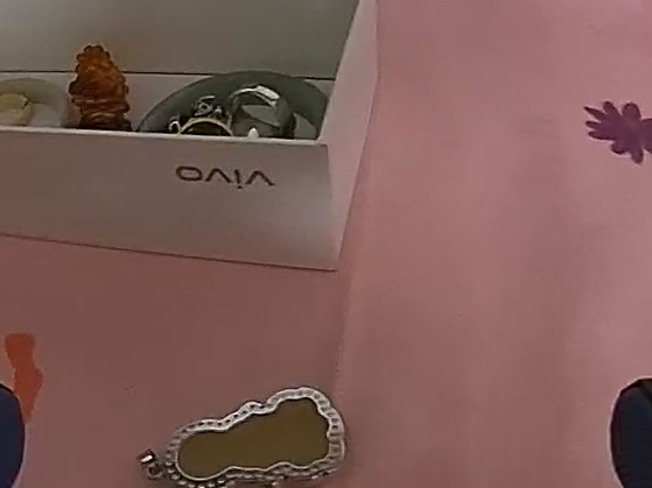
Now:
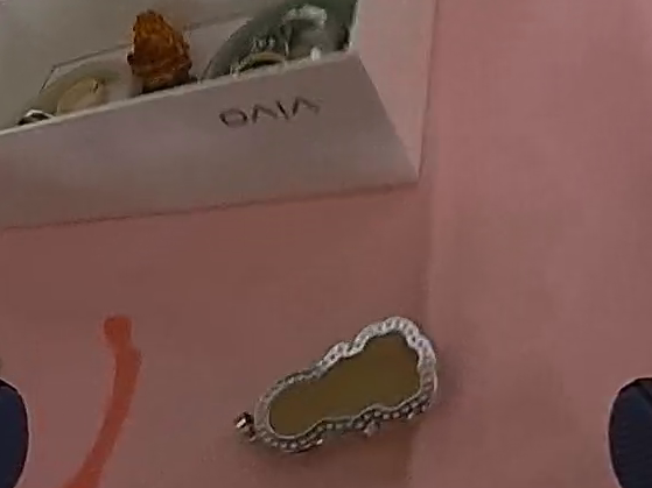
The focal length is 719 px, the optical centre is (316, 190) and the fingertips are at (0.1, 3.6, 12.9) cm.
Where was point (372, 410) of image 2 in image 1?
[281, 466]
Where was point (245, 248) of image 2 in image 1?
[161, 296]
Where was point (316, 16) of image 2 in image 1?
[269, 97]
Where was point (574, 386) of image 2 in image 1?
[469, 474]
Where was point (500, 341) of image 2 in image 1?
[405, 426]
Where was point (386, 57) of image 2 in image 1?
[342, 153]
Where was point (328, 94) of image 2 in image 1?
[285, 174]
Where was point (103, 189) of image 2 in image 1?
[28, 207]
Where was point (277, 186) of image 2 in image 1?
[203, 246]
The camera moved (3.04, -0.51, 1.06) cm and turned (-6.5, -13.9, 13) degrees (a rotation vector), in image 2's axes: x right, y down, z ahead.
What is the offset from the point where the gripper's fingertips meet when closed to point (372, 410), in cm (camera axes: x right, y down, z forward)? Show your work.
Same point in image 1: (281, 466)
Lens distortion: significant, but it mostly cancels in the depth
Without the rotation = (281, 466) rotated by (6.5, 13.9, -13) degrees = (508, 363)
Shift in x = 508 - 372 = 136 px
Pixels from centre = 508 - 316 = 192 px
Depth = (focal length * move right - pixels from centre * move ahead) / shift = (719 * 3.04 - 192 * 1.06) / 136 = (2185.76 - 203.52) / 136 = 1982.24 / 136 = 14.6 cm
Right of the camera = (x - centre x) * depth / focal length = (372 - 316) * 14.6 / 719 = 1.1 cm
Down from the camera = (y - centre y) * depth / focal length = (410 - 190) * 14.6 / 719 = 4.5 cm
Offset = (right, down, depth) - fingertips = (1.1, 4.5, 14.6) - (0.1, 3.6, 12.9) = (1.0, 0.9, 1.7) cm
Would the fingertips close on that exact spot? maybe
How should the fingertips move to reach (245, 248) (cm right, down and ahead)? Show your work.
Same point in image 1: (161, 296)
Lens distortion: small
Without the rotation = (161, 296) rotated by (6.5, 13.9, -13) degrees = (355, 224)
Shift in x = 355 - 245 = 110 px
Pixels from centre = 355 - 316 = 39 px
Depth = (focal length * move right - pixels from centre * move ahead) / shift = (719 * 3.04 - 39 * 1.06) / 110 = (2185.76 - 41.34) / 110 = 2144.42 / 110 = 19.5 cm
Right of the camera = (x - centre x) * depth / focal length = (245 - 316) * 19.5 / 719 = -1.9 cm
Down from the camera = (y - centre y) * depth / focal length = (248 - 190) * 19.5 / 719 = 1.6 cm
Offset = (right, down, depth) - fingertips = (-1.9, 1.6, 19.5) - (0.1, 3.6, 12.9) = (-2.0, -2.0, 6.6) cm
Would the fingertips close on that exact spot? no
